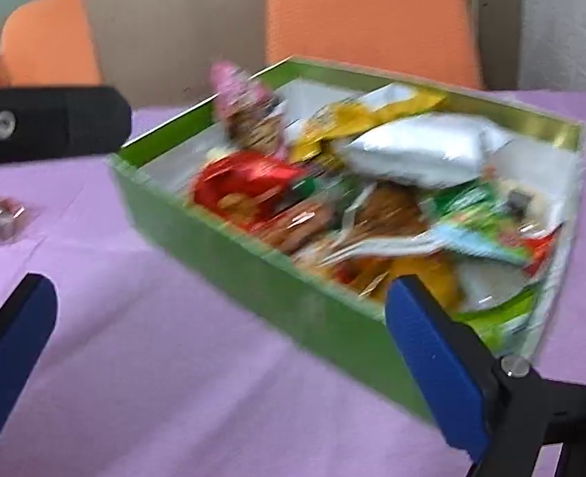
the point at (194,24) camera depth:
715 mm
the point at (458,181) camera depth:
189 mm
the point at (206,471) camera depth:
175 mm
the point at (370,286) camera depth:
211 mm
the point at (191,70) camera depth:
774 mm
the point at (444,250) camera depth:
203 mm
